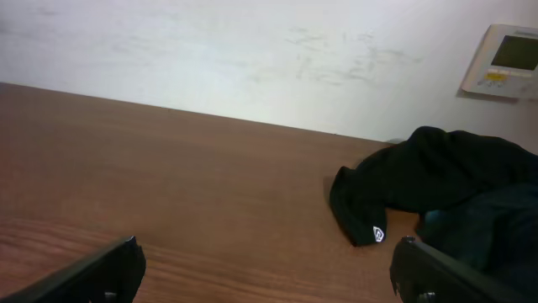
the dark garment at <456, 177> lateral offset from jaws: 27.1 centimeters right.
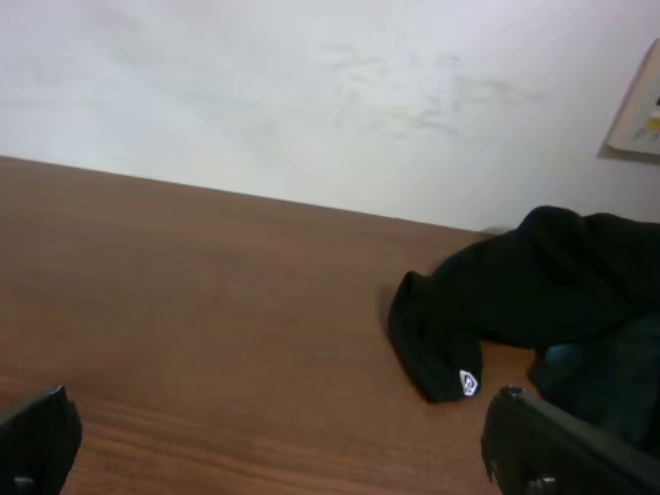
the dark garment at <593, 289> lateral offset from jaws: 27.3 centimeters right.
